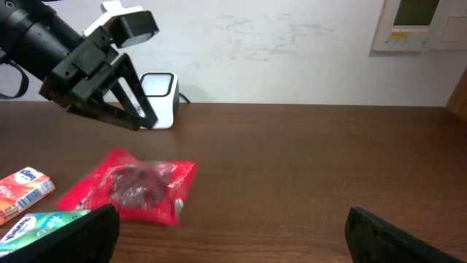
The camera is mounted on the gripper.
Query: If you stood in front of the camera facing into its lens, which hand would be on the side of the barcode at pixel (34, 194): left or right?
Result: right
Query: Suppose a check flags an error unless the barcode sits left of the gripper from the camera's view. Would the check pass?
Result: yes
